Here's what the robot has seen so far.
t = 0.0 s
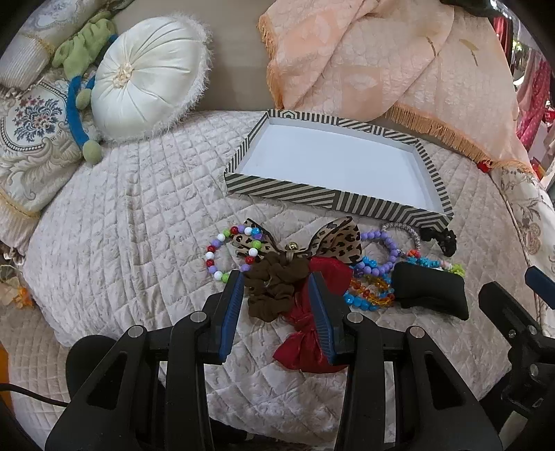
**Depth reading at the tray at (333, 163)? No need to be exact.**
About 13 inches.

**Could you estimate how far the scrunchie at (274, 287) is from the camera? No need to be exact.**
About 7 inches.

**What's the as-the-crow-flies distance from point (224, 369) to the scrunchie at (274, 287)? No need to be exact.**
About 4 inches.

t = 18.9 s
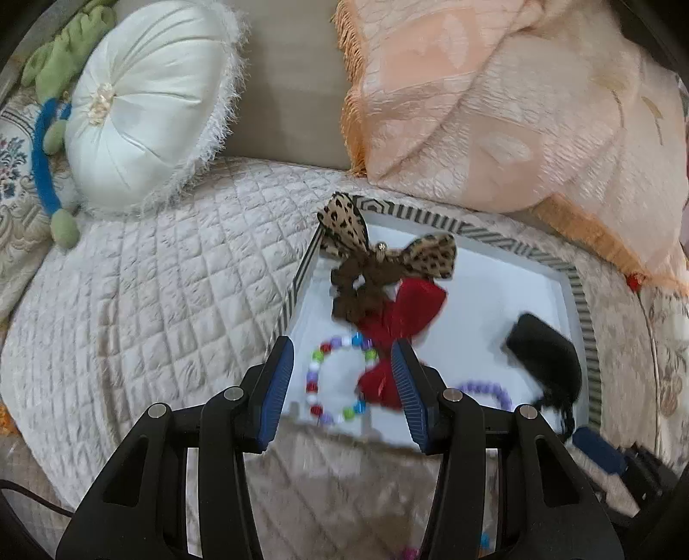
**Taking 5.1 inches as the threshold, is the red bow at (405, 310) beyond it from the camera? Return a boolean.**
True

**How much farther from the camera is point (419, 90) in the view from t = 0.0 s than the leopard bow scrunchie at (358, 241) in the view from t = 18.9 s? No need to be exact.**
3 inches.

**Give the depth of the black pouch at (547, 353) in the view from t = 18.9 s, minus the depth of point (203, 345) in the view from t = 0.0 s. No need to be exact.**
5 inches.

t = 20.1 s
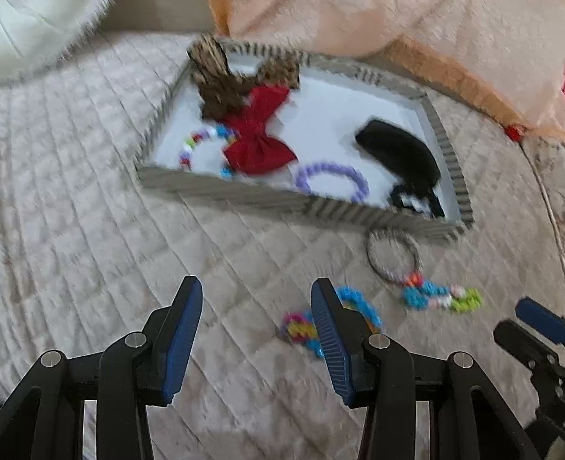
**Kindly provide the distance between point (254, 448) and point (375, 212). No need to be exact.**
About 8 inches.

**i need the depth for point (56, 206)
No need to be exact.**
About 8 inches.

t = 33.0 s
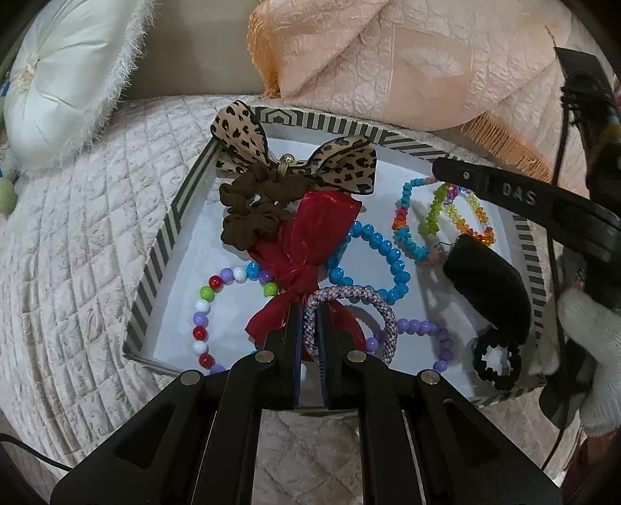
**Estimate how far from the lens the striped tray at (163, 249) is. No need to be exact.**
About 5 inches.

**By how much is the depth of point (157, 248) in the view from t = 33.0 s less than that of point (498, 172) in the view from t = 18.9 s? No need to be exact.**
6 inches.

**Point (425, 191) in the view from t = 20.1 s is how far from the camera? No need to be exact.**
About 12 inches.

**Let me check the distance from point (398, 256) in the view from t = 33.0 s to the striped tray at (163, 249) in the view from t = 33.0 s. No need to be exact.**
About 7 inches.

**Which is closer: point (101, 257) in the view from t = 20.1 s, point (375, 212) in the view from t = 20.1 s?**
Point (101, 257) in the view from t = 20.1 s.

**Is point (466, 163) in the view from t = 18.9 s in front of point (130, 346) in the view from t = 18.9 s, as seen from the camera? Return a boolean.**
False

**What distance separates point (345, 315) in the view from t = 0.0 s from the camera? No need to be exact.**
About 3 inches.

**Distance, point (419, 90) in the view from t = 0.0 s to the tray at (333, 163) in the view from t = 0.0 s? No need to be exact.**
About 13 inches.

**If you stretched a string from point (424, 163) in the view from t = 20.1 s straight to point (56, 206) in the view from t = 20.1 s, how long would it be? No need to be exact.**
About 15 inches.

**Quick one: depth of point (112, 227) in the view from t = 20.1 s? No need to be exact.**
About 9 inches.

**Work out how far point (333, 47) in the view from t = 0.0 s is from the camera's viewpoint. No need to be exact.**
About 13 inches.

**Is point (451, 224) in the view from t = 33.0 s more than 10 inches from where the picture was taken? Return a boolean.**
False

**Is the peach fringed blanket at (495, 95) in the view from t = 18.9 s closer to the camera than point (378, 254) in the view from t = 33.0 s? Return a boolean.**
False

